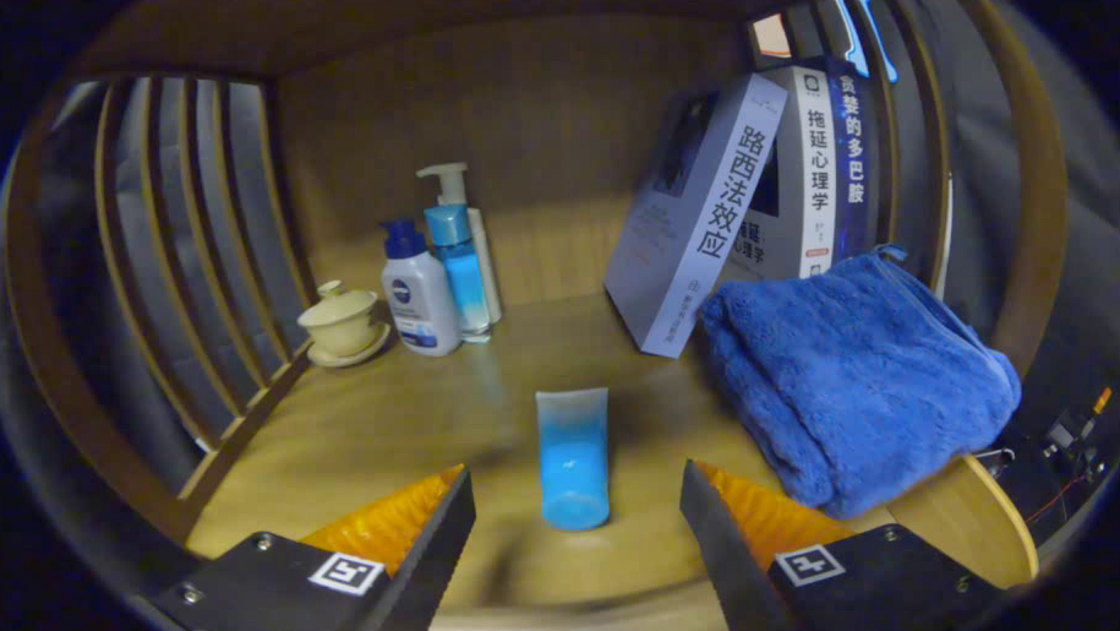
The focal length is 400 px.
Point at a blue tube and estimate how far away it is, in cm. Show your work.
Position in the image: (574, 456)
Endpoints: (538, 460), (608, 459)
Apparent size = √((608 − 538)² + (460 − 459)²) = 70 px
True size ≈ 3.4 cm
Distance from the camera = focal length × true size ÷ apparent size = 400 × 3.4 ÷ 70 = 19.4 cm
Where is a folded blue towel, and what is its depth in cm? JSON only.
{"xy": [858, 377], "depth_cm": 15.7}
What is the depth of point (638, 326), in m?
0.314
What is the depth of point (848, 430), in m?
0.137
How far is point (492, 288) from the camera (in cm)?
38.3
